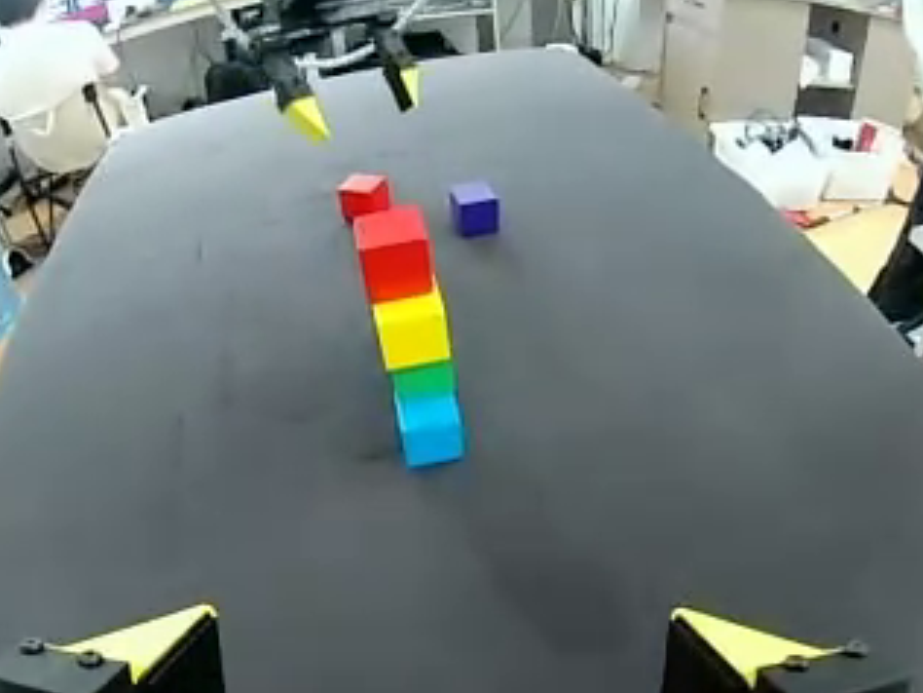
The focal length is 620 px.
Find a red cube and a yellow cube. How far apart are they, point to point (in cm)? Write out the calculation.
Red cube: at (395, 247), depth ≈ 26.0 cm
Yellow cube: at (416, 337), depth ≈ 27.7 cm
Offset in the image plane ≈ 3.9 cm
Depth offset = 27.7 − 26.0 = 1.7 cm
Total distance = √(offset in the image plane² + depth offset²) = √(3.9² + 1.7²) = 4.3 cm
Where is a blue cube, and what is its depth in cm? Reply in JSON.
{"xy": [427, 422], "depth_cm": 30.6}
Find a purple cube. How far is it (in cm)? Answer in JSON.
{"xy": [474, 203], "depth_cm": 44.8}
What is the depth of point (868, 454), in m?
0.298
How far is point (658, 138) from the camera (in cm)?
58.0
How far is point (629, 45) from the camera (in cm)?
222.8
